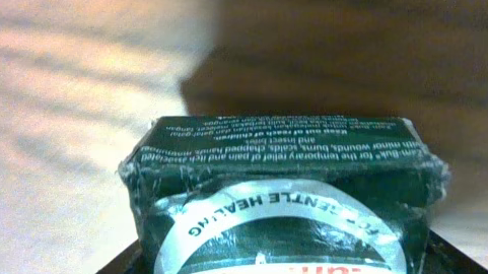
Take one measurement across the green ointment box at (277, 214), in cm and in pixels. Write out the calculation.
True size ≈ 5.6 cm
Opposite edges: (133, 214), (426, 214)
Size in the image = 426 − 133 = 293 px
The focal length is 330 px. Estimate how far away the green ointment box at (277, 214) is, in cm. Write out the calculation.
Depth = focal length × true size ÷ size in the image = 330 × 5.6 ÷ 293 = 6.3 cm
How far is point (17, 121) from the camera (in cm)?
10.1
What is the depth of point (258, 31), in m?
0.079
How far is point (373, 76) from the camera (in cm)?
7.9
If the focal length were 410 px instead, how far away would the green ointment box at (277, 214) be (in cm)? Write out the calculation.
Depth = focal length × true size ÷ size in the image = 410 × 5.6 ÷ 293 = 7.8 cm
